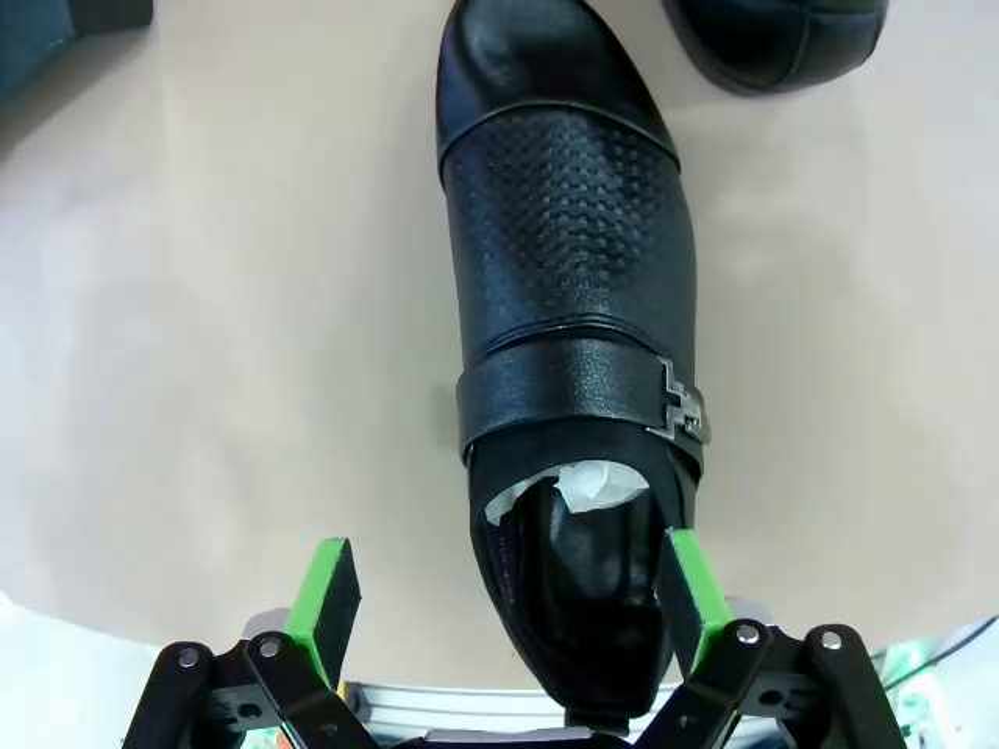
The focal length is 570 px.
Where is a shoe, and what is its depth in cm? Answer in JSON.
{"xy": [584, 428], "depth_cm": 15.1}
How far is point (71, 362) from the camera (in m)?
0.295
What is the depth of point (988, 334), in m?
0.195
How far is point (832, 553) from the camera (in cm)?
24.1
